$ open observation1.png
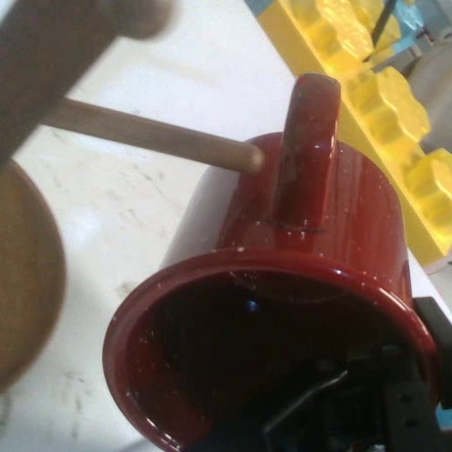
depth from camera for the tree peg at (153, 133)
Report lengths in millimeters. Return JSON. {"result_mm": 180}
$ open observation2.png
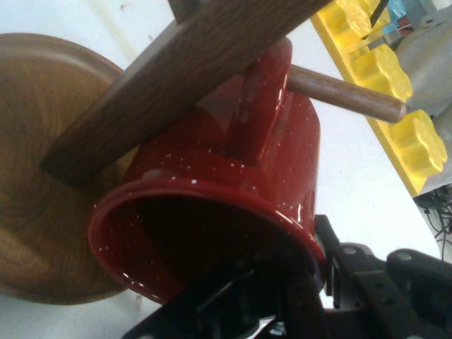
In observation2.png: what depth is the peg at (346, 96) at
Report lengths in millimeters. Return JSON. {"result_mm": 159}
